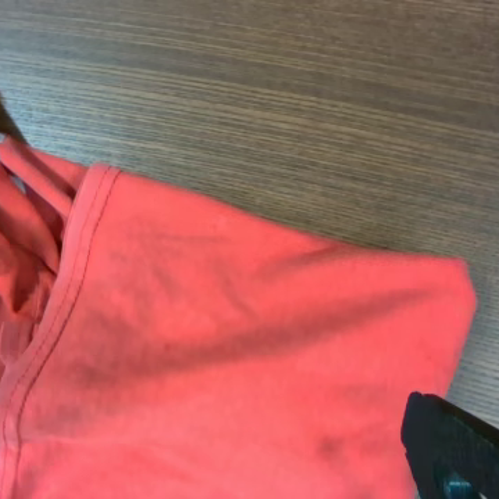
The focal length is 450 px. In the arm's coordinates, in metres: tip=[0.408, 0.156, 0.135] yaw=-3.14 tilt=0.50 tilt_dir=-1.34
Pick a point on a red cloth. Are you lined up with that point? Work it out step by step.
Red cloth: at (196, 347)
Where the gripper would land: (238, 332)
Gap right in the picture ≈ -0.021 m
Gap up in the picture ≈ -0.008 m
Picture right, in the arm's axes = (cos(yaw), sin(yaw)) = (cos(-3.14), sin(-3.14)) = (-1.000, -0.002)
Picture up, in the arm's axes = (-sin(yaw), cos(yaw)) = (0.002, -1.000)
Move = gap right × picture right + gap up × picture up = -0.021 × (-1.000, -0.002) + (-0.008) × (0.002, -1.000) = (0.021, 0.008) m
Target = tip + move = (0.408, 0.156) + (0.021, 0.008) = (0.429, 0.164) m
Length of the move = √(0.021² + 0.008²) = 0.022 m
Lined up (within 0.02 m)? 0.022 ≥ 0.02, so no
